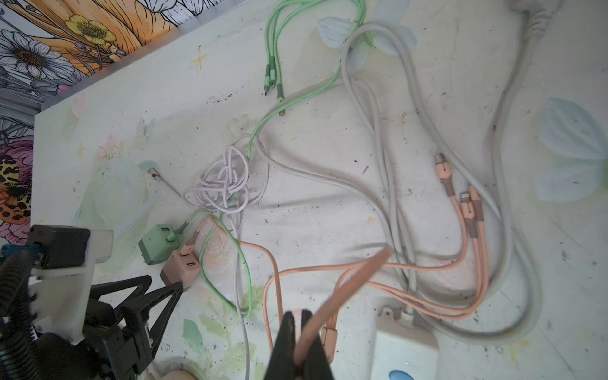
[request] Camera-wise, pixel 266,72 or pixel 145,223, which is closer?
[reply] Pixel 266,72.
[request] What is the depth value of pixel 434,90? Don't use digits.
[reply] Twenty-two centimetres.
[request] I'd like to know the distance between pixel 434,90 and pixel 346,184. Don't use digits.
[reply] Twelve centimetres.
